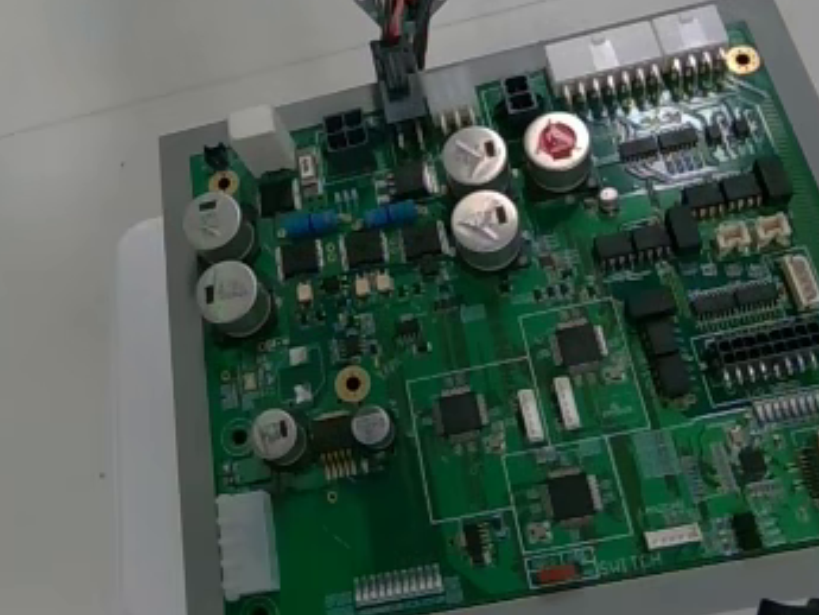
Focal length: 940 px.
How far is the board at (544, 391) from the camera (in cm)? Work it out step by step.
Real size ≈ 13.6 cm
Edge pixels: (487, 85), (581, 587)
Size in the image = √((581 − 487)² + (587 − 85)²) = 511 px
Depth = focal length × real size / size in the image = 940 × 13.6 / 511 = 25.0 cm
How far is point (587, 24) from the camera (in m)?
0.452
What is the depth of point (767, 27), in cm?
27.1
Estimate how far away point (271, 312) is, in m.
0.267
